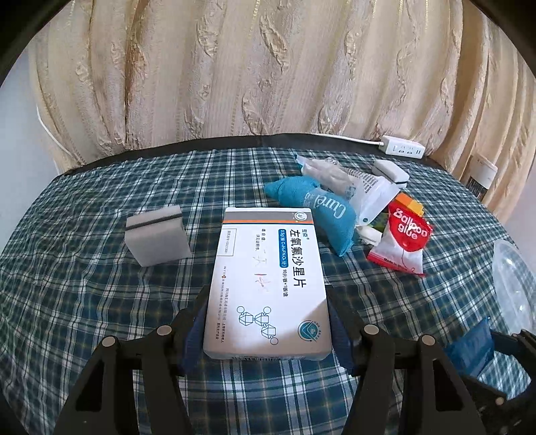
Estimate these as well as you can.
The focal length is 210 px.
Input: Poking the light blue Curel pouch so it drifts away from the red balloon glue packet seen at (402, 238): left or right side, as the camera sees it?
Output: Right.
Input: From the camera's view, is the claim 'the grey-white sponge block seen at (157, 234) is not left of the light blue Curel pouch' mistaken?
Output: Yes.
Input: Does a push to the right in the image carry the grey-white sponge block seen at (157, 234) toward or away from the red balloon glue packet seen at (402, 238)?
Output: Toward.
